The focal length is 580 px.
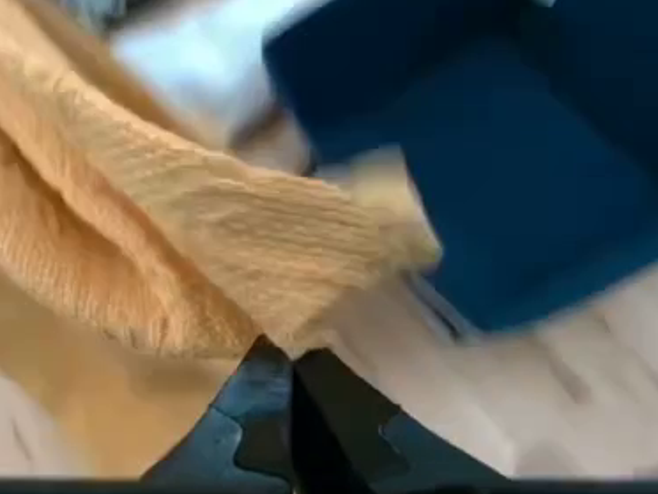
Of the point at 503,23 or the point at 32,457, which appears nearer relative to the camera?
the point at 32,457

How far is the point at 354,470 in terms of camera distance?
66mm

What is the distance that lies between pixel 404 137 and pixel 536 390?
0.802 feet

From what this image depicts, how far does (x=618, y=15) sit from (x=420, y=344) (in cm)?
30.1

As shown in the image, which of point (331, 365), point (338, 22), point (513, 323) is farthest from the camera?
point (338, 22)

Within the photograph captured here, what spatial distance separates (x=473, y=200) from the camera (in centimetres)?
52.7

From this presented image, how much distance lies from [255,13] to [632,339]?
443mm

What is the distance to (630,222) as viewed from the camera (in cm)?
52.0

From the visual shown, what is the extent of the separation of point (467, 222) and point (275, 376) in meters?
0.455

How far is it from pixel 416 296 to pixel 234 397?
42.9cm

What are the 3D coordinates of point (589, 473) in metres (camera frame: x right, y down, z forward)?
(0.185, 0.164, 0.441)

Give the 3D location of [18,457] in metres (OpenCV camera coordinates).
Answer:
(-0.254, 0.173, 0.431)

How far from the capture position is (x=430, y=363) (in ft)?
1.553

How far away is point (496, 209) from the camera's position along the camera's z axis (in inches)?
20.61

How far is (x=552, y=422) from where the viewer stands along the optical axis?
1.499 ft

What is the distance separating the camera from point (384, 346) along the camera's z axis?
47.9 cm

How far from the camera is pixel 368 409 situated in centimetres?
7.5

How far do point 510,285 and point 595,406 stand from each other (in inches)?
4.24

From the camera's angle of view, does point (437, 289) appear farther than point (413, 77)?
No

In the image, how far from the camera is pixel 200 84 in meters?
0.549

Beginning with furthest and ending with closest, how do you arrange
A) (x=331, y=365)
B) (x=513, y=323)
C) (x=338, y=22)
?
(x=338, y=22) > (x=513, y=323) > (x=331, y=365)

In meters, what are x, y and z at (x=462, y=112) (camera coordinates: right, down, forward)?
(0.120, -0.123, 0.562)
